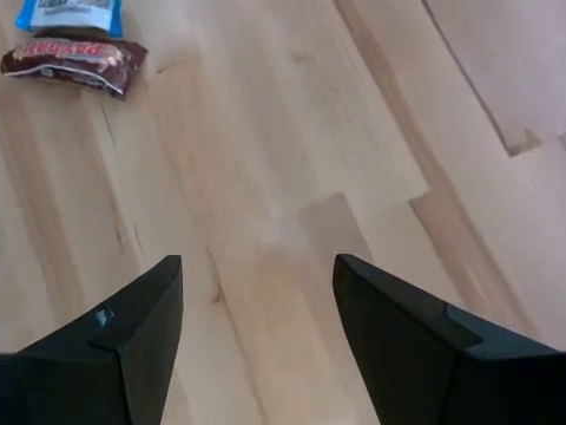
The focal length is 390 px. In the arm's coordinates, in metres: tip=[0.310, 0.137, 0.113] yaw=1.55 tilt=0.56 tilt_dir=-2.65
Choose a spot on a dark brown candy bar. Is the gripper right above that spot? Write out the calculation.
Dark brown candy bar: pixel (91, 60)
Going straight down, the gripper lands at: (312, 267)
Error right in the image ~ -0.132 m
Error up in the image ~ 0.129 m
Image right, in the arm's axes = (cos(yaw), sin(yaw)) = (cos(1.55), sin(1.55)) = (0.021, 1.000)
Image up, in the arm's axes = (-sin(yaw), cos(yaw)) = (-1.000, 0.021)
Move = error right * image right + error up * image up = -0.132 * (0.021, 1.000) + 0.129 * (-1.000, 0.021) = (-0.132, -0.129) m
New position = tip + move = (0.310, 0.137) + (-0.132, -0.129) = (0.178, 0.008) m
Length of the move = sqrt((-0.132)**2 + (-0.129)**2) = 0.185 m
Lined up (within 0.02 m)? 0.185 >= 0.02, so no
